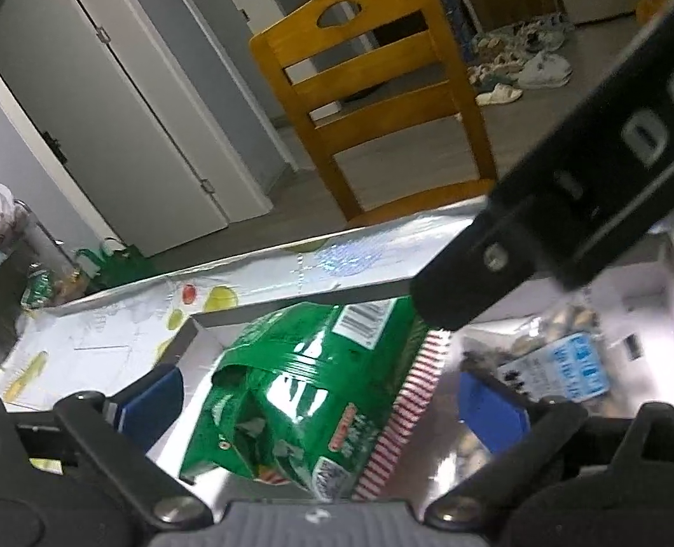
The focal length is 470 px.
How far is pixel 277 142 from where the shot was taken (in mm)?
2676

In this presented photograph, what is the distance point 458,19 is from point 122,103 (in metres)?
2.095

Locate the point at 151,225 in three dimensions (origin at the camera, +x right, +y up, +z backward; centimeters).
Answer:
(-113.3, 28.7, -272.0)

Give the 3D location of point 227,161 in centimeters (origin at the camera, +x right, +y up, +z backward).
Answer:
(-57.0, 58.2, -236.2)

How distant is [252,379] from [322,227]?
1.917m

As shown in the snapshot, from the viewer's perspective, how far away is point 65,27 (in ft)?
6.261

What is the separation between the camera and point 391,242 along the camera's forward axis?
283 millimetres

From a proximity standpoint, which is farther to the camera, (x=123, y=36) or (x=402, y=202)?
(x=123, y=36)

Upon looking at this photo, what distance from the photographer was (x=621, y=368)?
14.5 centimetres

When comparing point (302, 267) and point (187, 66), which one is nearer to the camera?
point (302, 267)

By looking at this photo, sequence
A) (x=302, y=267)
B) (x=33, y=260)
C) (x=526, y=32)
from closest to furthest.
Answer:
(x=302, y=267) < (x=33, y=260) < (x=526, y=32)

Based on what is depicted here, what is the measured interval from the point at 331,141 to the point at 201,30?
5.709 feet

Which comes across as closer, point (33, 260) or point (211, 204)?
point (33, 260)

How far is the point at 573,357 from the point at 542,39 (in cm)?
277.3

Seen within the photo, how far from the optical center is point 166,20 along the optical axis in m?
2.020

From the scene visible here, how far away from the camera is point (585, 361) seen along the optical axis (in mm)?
145

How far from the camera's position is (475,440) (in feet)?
0.552

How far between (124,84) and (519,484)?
2.543m

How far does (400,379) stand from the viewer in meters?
0.165

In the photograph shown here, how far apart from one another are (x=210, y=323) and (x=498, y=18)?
3297 millimetres

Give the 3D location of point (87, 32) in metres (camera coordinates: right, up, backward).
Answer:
(-1.267, 1.230, -1.928)

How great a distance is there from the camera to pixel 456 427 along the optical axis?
0.587 ft

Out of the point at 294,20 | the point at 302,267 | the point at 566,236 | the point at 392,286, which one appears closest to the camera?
the point at 566,236
